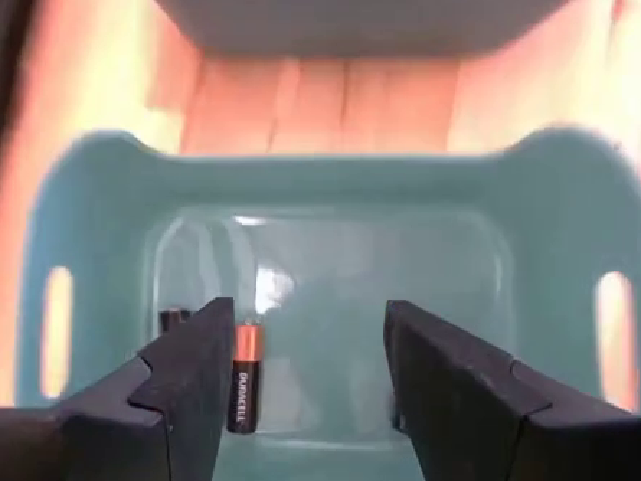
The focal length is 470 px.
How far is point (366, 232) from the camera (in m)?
0.226
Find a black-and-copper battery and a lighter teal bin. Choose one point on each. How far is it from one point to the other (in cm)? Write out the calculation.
Black-and-copper battery: at (249, 331), depth: about 21.5 cm
Lighter teal bin: at (484, 236), depth: about 22.3 cm
Difference in the image plane: about 12.0 cm
Depth difference = 22.3 - 21.5 = 0.8 cm
Total distance = sqrt(difference in the image plane^2 + depth difference^2) = sqrt(12.0^2 + 0.8^2) = 12.0 cm
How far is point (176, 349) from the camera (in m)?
0.077
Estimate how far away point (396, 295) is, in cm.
22.2
